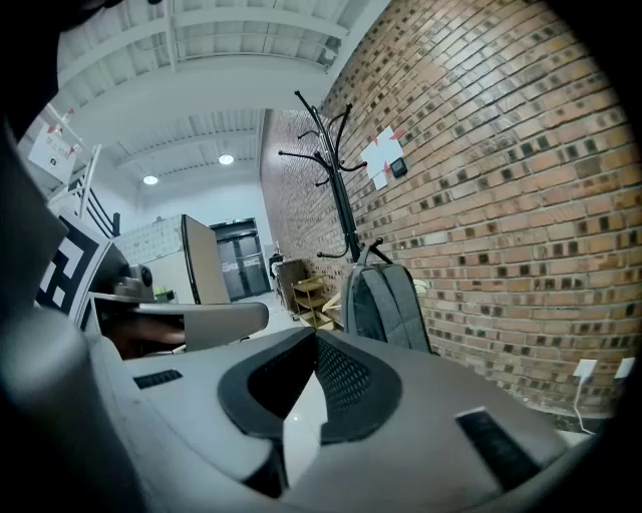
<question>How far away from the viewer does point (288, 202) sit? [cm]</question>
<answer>It's about 263.6 centimeters away.</answer>
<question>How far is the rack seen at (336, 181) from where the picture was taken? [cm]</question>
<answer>Close to 52.7 centimeters.</answer>
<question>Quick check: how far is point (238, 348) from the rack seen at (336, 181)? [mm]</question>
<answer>Straight line: 571 millimeters.</answer>
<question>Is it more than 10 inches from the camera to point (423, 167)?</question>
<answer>Yes.</answer>
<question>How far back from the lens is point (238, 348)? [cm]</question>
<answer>It's about 6.9 centimeters away.</answer>
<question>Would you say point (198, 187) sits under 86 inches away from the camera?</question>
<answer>No.</answer>
